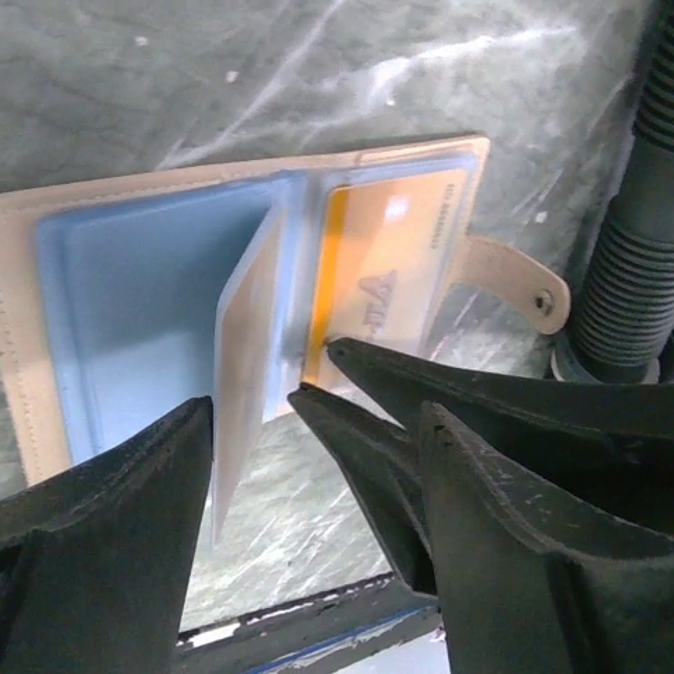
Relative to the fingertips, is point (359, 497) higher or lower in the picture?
Lower
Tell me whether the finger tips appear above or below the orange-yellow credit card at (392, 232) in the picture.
Below
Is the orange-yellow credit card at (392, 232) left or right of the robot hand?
Right
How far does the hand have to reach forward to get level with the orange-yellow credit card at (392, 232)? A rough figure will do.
About 7 centimetres
